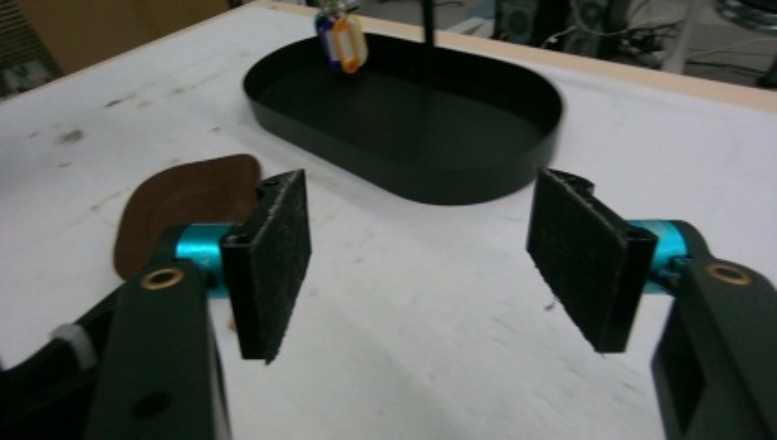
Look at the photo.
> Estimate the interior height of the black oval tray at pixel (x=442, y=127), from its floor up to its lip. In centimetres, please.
3 centimeters
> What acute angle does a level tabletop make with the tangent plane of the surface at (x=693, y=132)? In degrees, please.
0°
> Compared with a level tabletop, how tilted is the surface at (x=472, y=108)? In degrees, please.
1°
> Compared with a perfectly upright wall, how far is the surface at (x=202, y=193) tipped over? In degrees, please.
88°
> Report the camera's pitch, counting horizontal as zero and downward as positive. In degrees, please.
45°
